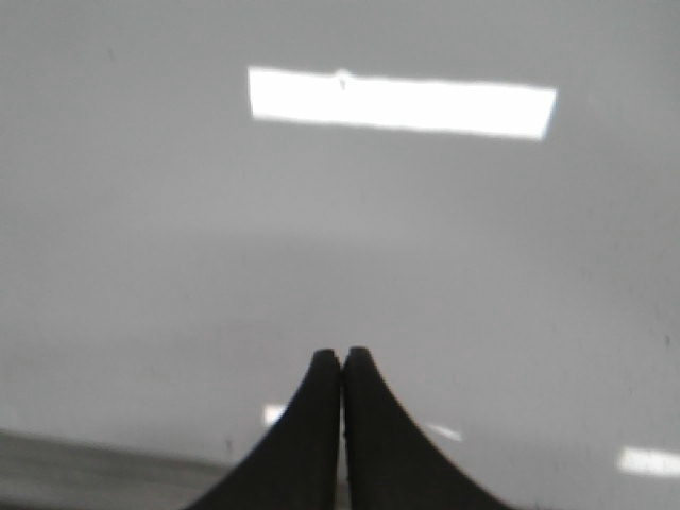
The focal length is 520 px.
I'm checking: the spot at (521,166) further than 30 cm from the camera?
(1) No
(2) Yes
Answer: (1)
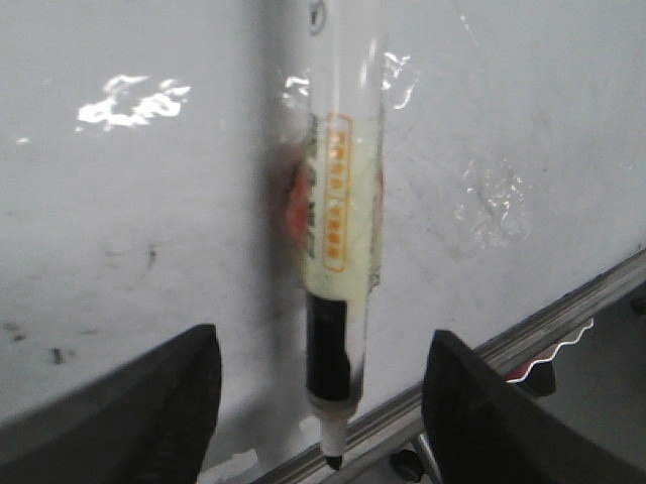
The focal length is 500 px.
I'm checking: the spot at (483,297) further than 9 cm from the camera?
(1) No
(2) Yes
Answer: (2)
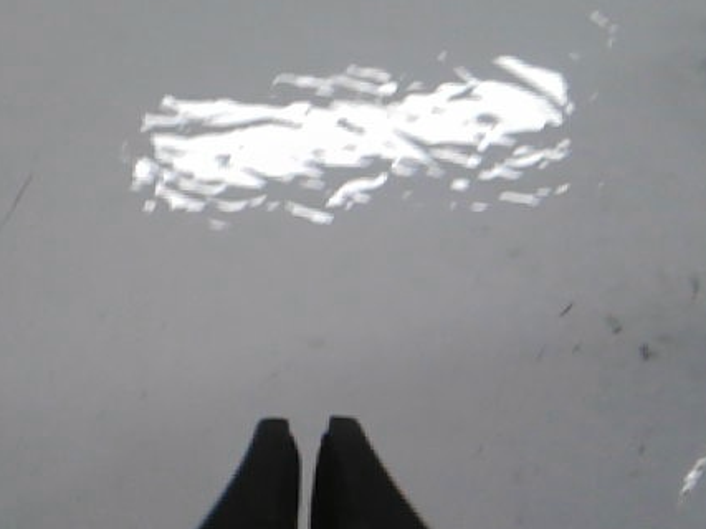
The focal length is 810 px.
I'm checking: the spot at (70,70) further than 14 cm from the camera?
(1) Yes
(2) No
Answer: (1)
